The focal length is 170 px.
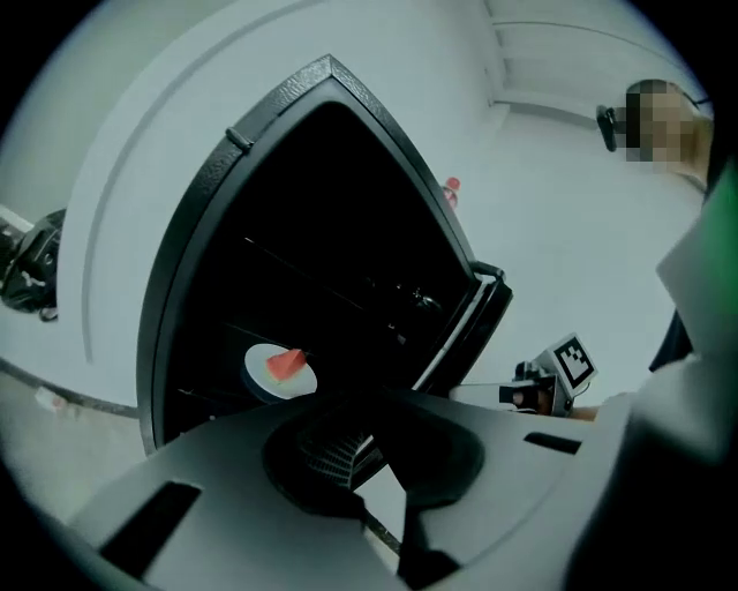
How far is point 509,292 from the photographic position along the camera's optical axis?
0.263m

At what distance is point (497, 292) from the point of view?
26.9 cm

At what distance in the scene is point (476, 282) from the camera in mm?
293

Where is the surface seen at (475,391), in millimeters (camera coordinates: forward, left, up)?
(166, -121, -110)

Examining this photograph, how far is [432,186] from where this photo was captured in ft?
0.588

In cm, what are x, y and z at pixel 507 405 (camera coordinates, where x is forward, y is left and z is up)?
(14.0, -14.9, -11.9)

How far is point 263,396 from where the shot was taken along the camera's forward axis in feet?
0.803

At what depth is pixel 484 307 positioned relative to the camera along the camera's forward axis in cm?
27.4

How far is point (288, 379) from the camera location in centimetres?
29.5

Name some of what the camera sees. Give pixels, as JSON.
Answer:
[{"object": "open fridge", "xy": [198, 221]}]

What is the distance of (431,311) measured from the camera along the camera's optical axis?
31.6 cm
